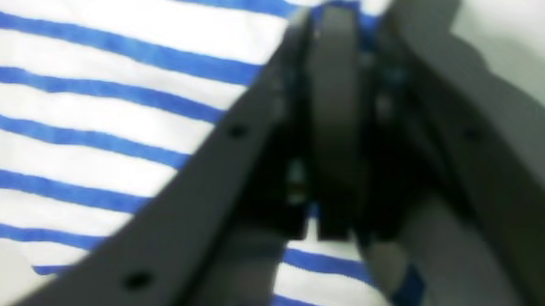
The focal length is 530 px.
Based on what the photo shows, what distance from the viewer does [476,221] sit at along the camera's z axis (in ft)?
0.213

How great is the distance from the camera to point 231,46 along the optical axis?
0.135 meters

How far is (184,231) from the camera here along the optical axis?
6.9 cm

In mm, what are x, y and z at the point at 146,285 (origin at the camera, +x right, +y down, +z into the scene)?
(-13, 14, 62)

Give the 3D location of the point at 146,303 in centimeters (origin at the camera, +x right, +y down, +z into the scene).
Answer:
(-1.3, 1.5, 6.0)

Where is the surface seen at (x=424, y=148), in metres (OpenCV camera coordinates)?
(0.024, -0.001, 0.080)

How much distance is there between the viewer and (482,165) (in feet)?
0.238

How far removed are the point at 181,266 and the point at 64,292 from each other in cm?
1.2

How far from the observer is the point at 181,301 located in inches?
2.36

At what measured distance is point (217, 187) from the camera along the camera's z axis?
2.92 inches

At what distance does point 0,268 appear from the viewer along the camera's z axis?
0.240 metres

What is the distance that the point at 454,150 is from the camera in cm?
7.5

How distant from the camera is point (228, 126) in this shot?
8.4 cm
